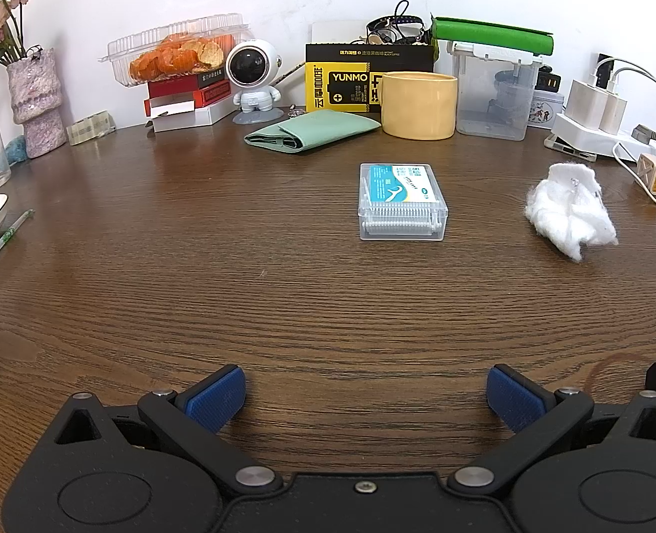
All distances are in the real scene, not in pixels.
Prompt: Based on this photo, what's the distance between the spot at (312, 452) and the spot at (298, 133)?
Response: 33.1 centimetres.

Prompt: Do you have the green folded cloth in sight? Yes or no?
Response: Yes.

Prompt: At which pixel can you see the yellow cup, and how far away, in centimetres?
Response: (419, 104), 39.6 centimetres

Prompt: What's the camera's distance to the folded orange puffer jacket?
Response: No folded orange puffer jacket visible.

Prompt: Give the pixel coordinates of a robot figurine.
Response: (253, 78)

